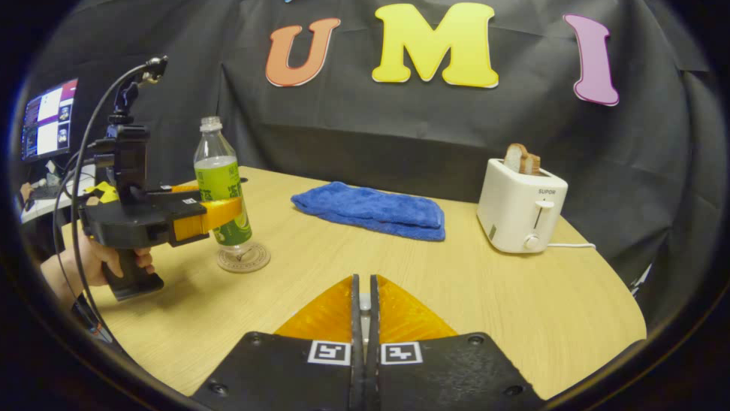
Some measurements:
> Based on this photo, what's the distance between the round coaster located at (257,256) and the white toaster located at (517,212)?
44.8 centimetres
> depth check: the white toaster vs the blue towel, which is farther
The blue towel
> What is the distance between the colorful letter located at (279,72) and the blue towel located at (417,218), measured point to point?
75.0 centimetres
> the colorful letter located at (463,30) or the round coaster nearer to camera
The round coaster
